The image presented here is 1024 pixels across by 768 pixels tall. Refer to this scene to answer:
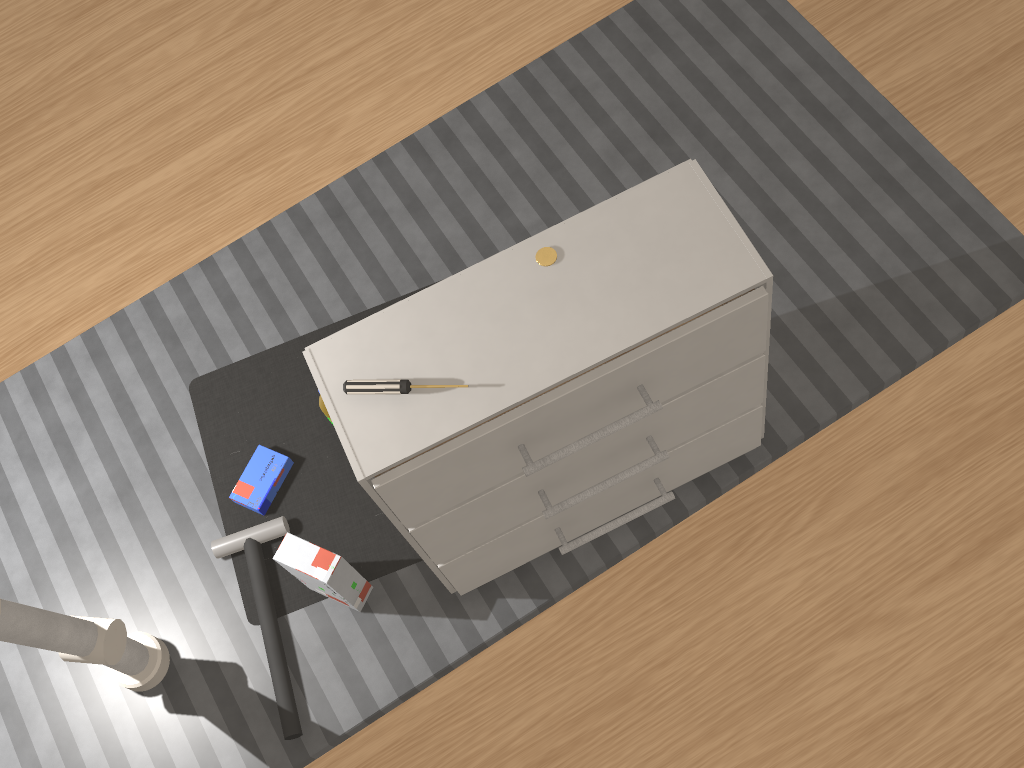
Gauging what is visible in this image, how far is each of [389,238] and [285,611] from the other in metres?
0.613

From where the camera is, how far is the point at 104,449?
1869 millimetres

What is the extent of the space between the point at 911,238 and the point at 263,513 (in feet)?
3.398

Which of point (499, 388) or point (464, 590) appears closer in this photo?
point (499, 388)

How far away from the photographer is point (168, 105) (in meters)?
3.043

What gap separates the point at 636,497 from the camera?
164.2 cm

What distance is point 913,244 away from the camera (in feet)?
5.850

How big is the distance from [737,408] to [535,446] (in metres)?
0.312

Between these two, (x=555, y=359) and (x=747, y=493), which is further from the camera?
(x=747, y=493)

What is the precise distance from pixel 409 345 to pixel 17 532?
86.2 cm

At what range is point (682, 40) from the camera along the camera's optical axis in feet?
6.579

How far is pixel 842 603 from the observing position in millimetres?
2264

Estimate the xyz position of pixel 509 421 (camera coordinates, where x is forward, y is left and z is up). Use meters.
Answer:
(1.274, 0.003, -0.039)

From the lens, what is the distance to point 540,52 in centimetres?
291.5

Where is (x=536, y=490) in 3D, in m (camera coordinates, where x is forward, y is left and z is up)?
(1.466, -0.030, -0.129)

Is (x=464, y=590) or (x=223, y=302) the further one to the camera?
(x=223, y=302)

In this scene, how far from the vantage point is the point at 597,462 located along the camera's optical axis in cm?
147.5

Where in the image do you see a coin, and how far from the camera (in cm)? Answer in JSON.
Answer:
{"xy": [546, 256], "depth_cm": 133.5}
